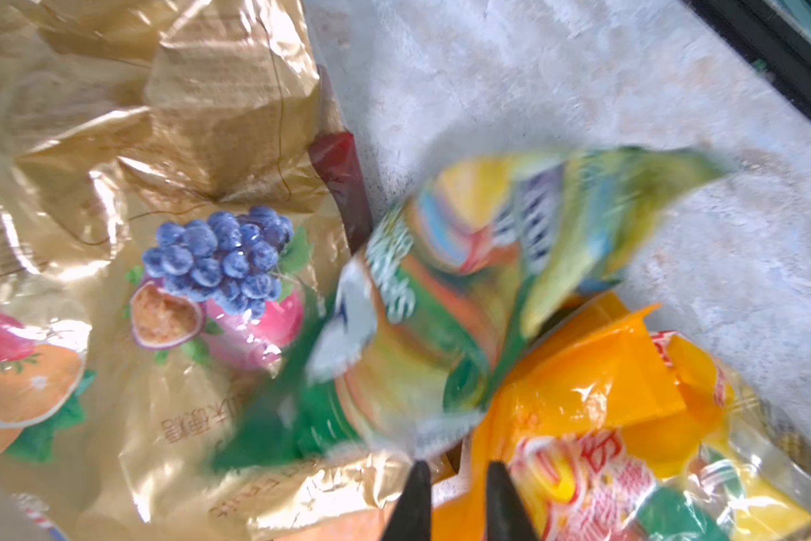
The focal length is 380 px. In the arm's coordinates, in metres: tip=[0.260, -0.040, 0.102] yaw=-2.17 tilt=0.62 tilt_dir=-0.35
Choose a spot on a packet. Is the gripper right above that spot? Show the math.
Packet: at (111, 121)
Going straight down, the gripper lands at: (485, 400)
Error right in the picture: about -0.117 m
Error up in the picture: about 0.100 m
Picture right, in the arm's axes = (cos(yaw), sin(yaw)) = (cos(-2.17), sin(-2.17)) = (-0.564, -0.826)
Picture up, in the arm's axes = (-sin(yaw), cos(yaw)) = (0.826, -0.564)
Move = error right * picture right + error up * picture up = -0.117 * (-0.564, -0.826) + 0.100 * (0.826, -0.564) = (0.149, 0.040) m
Goal = tip + move = (0.260, -0.040) + (0.149, 0.040) = (0.409, 0.000) m
Distance to move = sqrt(0.149^2 + 0.040^2) = 0.154 m
Lined up (within 0.02 m)? 0.154 >= 0.02, so no
